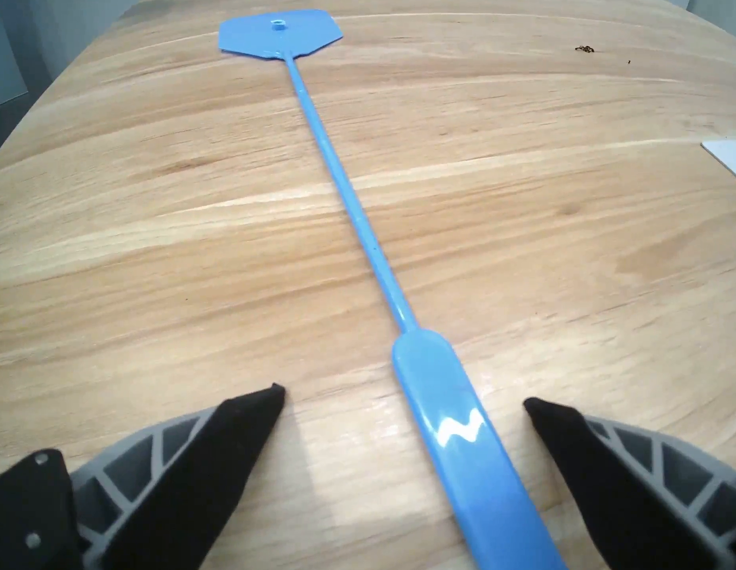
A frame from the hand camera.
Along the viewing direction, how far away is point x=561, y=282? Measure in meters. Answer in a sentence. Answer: It's roughly 0.150 meters from the lens.
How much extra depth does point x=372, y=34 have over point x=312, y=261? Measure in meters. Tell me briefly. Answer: Just about 0.173 meters.
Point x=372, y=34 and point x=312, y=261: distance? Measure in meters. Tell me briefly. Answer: approx 0.275 meters
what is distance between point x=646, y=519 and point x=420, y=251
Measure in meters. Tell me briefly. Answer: roughly 0.124 meters
